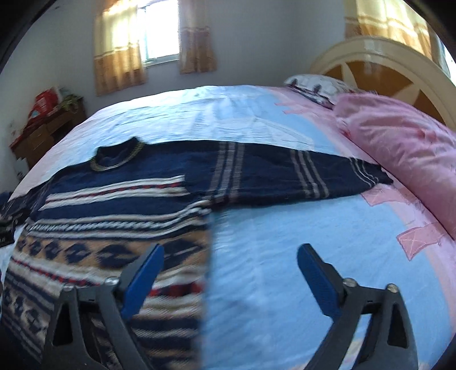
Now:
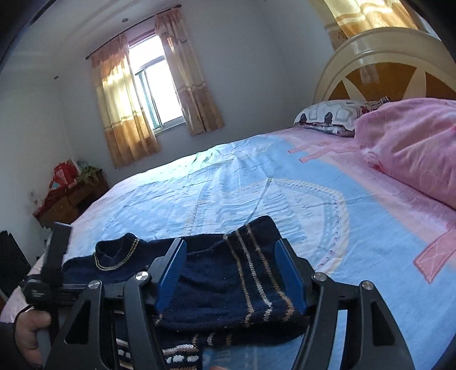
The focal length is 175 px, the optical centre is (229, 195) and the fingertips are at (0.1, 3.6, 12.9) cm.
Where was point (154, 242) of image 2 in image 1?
[159, 143]
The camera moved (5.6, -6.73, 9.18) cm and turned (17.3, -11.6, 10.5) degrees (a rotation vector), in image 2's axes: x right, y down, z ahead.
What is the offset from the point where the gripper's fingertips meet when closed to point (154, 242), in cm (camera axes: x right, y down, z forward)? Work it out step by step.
Same point in image 1: (159, 143)
Lens distortion: small
With the camera's turn undone = (159, 143) rotated by (-17.3, 11.6, -10.5) degrees = (196, 208)
Disparity in x = 196 − 154 = 42 px
Pixels from centre = 196 − 229 = -33 px
Depth = (focal length × move right − pixels from centre × move ahead) ÷ disparity = (175 × 5.6 − (-33) × 9.18) ÷ 42 = (980 − (-302.94)) ÷ 42 = 1282.94 ÷ 42 = 30.5 cm
Right of the camera ≈ -14.4 cm
Down from the camera ≈ 9.0 cm
Offset = (right, down, depth) − fingertips = (-14.4, 9.0, 30.5) − (0.1, 3.6, 12.9) = (-14.5, 5.4, 17.6) cm
Is that point where the fingertips would close? no
